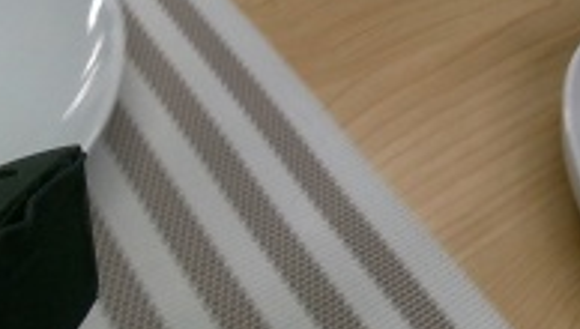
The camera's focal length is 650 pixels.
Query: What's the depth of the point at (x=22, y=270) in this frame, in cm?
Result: 7.3 centimetres
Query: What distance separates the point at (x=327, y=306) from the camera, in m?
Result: 0.183 metres
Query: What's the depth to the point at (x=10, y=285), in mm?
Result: 72 millimetres
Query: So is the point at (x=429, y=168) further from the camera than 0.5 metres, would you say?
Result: no
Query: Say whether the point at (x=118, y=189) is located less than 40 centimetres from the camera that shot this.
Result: yes
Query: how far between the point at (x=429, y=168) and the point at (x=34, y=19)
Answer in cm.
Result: 14.1 centimetres
